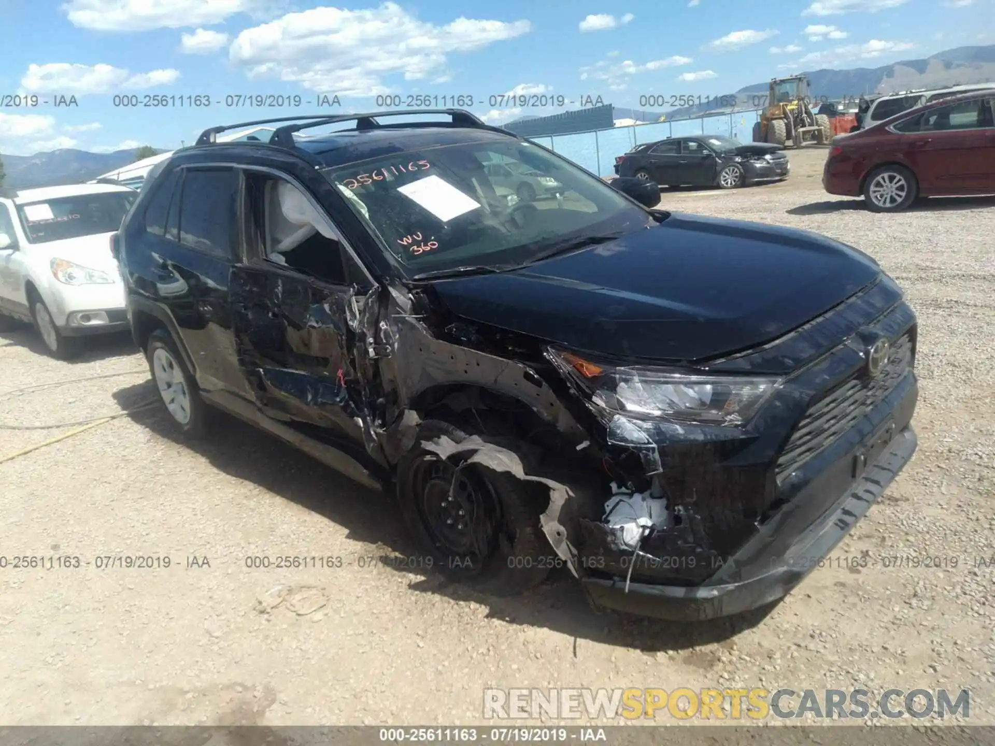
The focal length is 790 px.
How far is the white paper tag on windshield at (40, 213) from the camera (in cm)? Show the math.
Edges: (24, 212), (53, 212)
True span ~ 31.6 cm
Apparent span = 53 - 24 = 29 px
Distance from the camera = focal length * true span / apparent span = 790 * 31.6 / 29 = 860.8 cm
